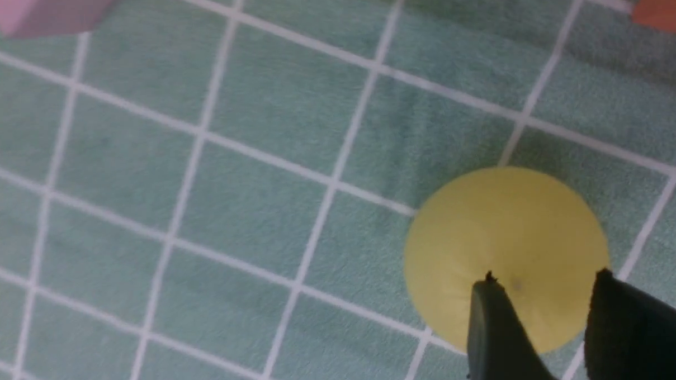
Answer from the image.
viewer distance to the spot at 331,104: 6.5 in
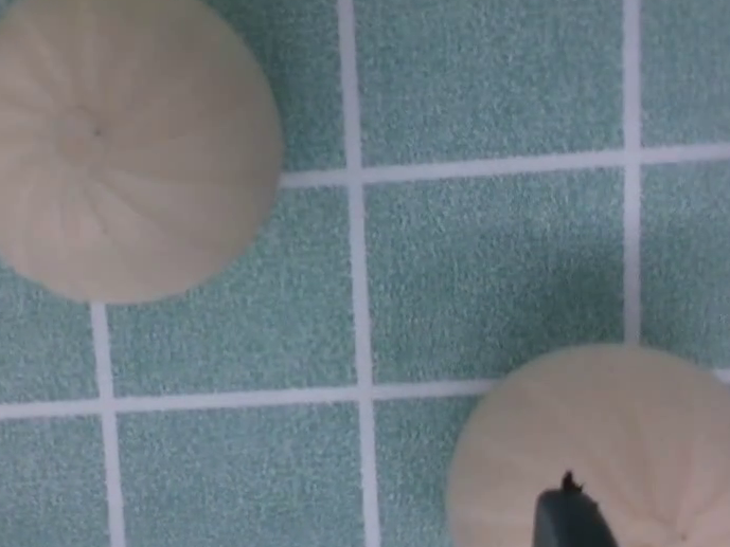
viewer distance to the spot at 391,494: 7.0 in
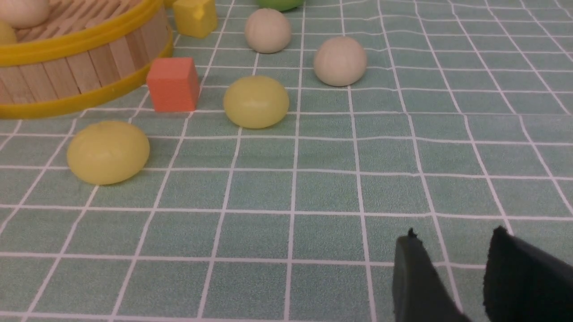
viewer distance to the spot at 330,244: 10.3 in
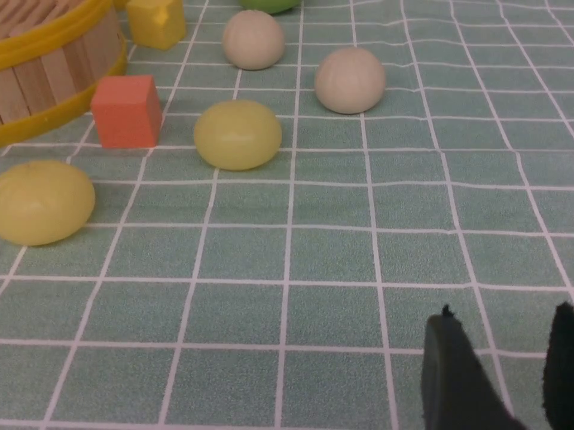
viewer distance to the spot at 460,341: 3.8 in
